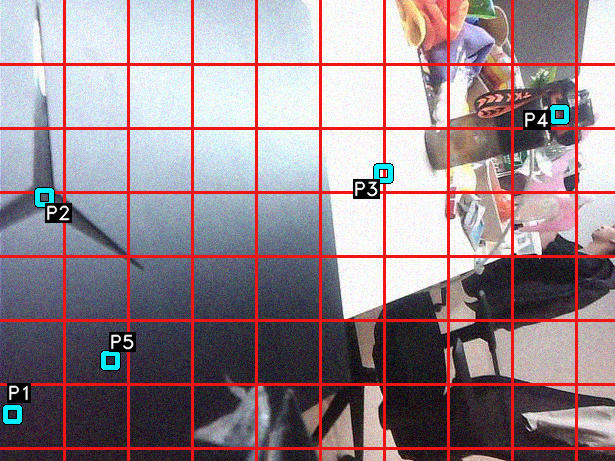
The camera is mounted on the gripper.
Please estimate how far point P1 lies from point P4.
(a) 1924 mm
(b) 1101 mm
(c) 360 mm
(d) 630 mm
(d) 630 mm
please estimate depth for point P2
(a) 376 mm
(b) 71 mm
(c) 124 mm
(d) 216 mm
(c) 124 mm
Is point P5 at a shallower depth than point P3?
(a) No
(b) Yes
(b) Yes
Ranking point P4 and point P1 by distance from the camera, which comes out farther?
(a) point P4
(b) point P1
(a) point P4
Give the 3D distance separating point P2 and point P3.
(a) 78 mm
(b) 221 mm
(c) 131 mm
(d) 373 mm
(d) 373 mm
